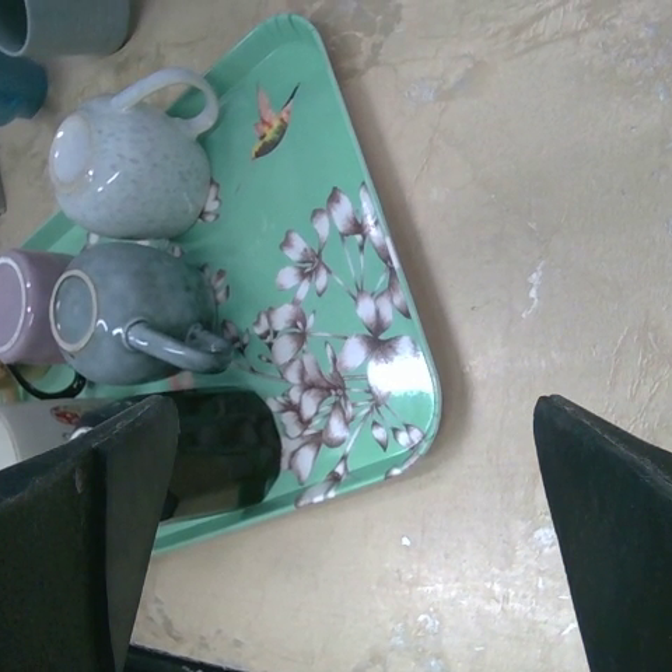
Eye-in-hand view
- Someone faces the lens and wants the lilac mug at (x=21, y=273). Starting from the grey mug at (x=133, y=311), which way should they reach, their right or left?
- Right.
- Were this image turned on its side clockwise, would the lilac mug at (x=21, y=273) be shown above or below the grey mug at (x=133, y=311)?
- Above.
